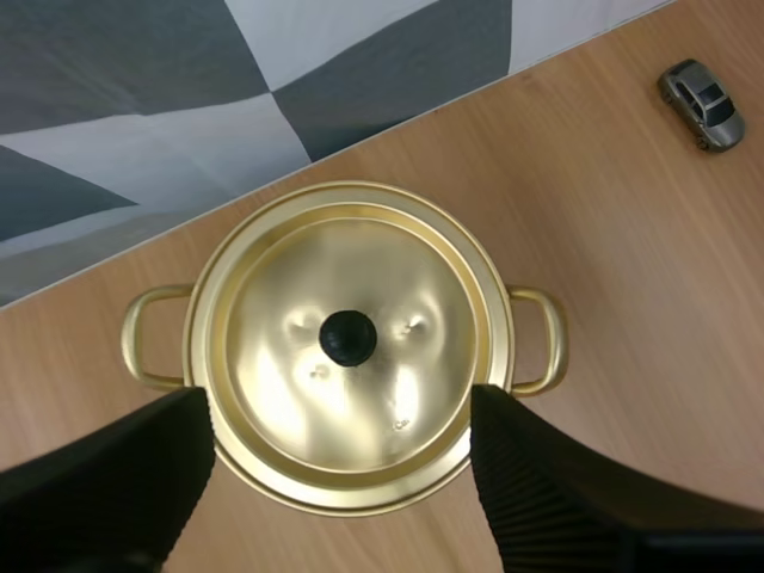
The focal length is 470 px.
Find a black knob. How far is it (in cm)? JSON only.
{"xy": [349, 333], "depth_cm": 23.3}
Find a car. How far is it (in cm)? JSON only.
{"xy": [688, 86], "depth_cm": 30.7}
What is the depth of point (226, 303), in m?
0.256
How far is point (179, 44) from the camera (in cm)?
22.3
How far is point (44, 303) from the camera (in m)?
0.331
